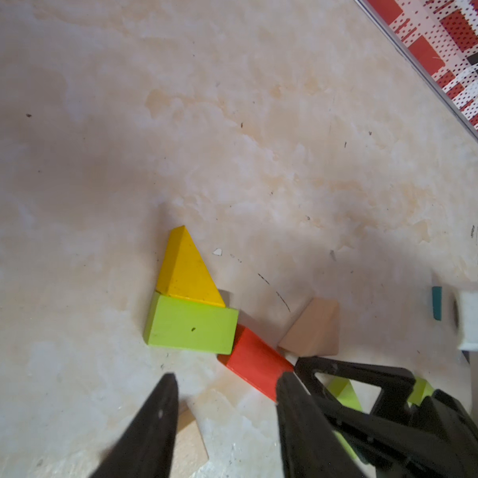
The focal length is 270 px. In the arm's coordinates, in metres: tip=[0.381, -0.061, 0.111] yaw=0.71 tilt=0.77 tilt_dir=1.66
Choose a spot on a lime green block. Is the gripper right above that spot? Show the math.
Lime green block: at (191, 326)
Where the gripper would land: (160, 340)
Error right in the image ≈ 0.020 m
Error up in the image ≈ 0.006 m
Image right, in the arm's axes = (cos(yaw), sin(yaw)) = (cos(0.71), sin(0.71)) = (0.758, 0.652)
Image up, in the arm's axes = (-sin(yaw), cos(yaw)) = (-0.652, 0.758)
Move = error right × image right + error up × image up = 0.020 × (0.758, 0.652) + 0.006 × (-0.652, 0.758) = (0.011, 0.018) m
Target = tip + move = (0.381, -0.061) + (0.011, 0.018) = (0.392, -0.043) m
Distance to move = √(0.011² + 0.018²) = 0.021 m
Lined up (within 0.02 m)? 0.021 ≥ 0.02, so no
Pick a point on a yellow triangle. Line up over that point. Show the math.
Yellow triangle: at (186, 281)
Where the gripper would land: (160, 340)
Error right in the image ≈ 0.010 m
Error up in the image ≈ 0.035 m
Image right, in the arm's axes = (cos(yaw), sin(yaw)) = (cos(0.71), sin(0.71)) = (0.758, 0.652)
Image up, in the arm's axes = (-sin(yaw), cos(yaw)) = (-0.652, 0.758)
Move = error right × image right + error up × image up = 0.010 × (0.758, 0.652) + 0.035 × (-0.652, 0.758) = (-0.015, 0.033) m
Target = tip + move = (0.381, -0.061) + (-0.015, 0.033) = (0.366, -0.028) m
Distance to move = √((-0.015)² + 0.033²) = 0.036 m
Lined up before moving (within 0.02 m)? 0.036 ≥ 0.02, so no
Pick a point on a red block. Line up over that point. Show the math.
Red block: at (255, 362)
Where the gripper would land: (160, 340)
Error right in the image ≈ 0.070 m
Error up in the image ≈ -0.022 m
Image right, in the arm's axes = (cos(yaw), sin(yaw)) = (cos(0.71), sin(0.71)) = (0.758, 0.652)
Image up, in the arm's axes = (-sin(yaw), cos(yaw)) = (-0.652, 0.758)
Move = error right × image right + error up × image up = 0.070 × (0.758, 0.652) + (-0.022) × (-0.652, 0.758) = (0.067, 0.029) m
Target = tip + move = (0.381, -0.061) + (0.067, 0.029) = (0.448, -0.032) m
Distance to move = √(0.067² + 0.029²) = 0.073 m
Lined up before moving (within 0.02 m)? 0.073 ≥ 0.02, so no
